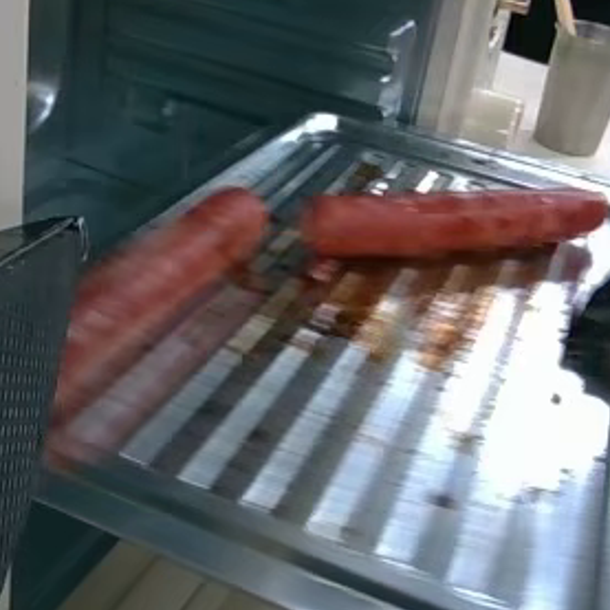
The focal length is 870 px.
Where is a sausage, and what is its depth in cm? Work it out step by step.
Pixel: (505, 219)
Edges: (452, 191), (454, 251)
Size in the image = sqrt((454 - 452)^2 + (251 - 191)^2) = 60 px
Real size ≈ 2.2 cm
Depth = focal length * real size / size in the image = 870 * 2.2 / 60 = 31.9 cm
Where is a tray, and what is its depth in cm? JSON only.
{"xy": [364, 443], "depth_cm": 21.2}
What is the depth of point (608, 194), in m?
0.352
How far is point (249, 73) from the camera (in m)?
0.450
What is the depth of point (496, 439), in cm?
22.0
